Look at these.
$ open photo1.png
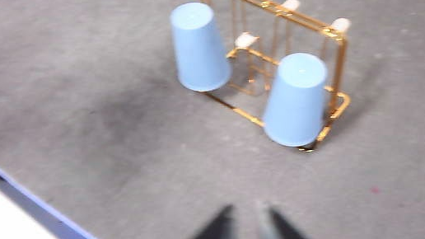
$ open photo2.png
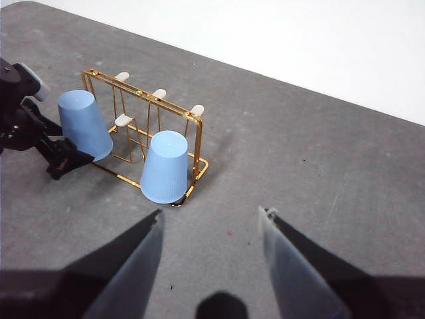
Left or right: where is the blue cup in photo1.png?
right
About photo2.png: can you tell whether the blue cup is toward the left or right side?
left
